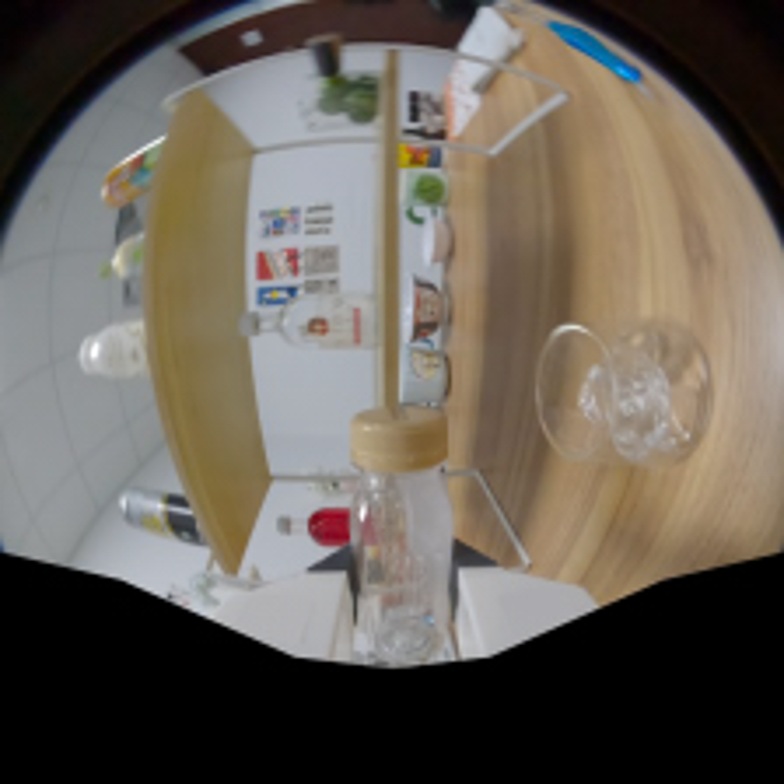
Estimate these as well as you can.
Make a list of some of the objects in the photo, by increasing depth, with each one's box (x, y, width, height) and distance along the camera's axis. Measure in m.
1. black bottle: [119, 486, 91, 60], 0.236 m
2. red bottle: [276, 508, 74, 38], 0.251 m
3. colorful snack package: [399, 144, 42, 24], 0.487 m
4. ceramic mug: [424, 210, 28, 56], 0.523 m
5. ceramic mug: [402, 273, 46, 70], 0.557 m
6. ceramic mug: [399, 343, 49, 63], 0.604 m

